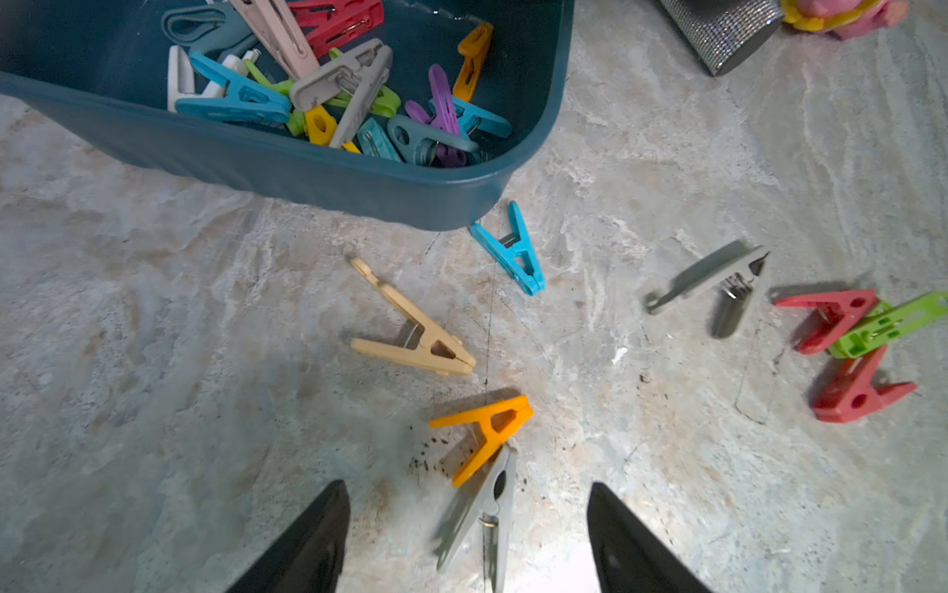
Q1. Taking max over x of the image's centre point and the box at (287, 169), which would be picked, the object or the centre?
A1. the centre

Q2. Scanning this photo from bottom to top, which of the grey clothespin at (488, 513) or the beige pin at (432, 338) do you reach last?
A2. the beige pin

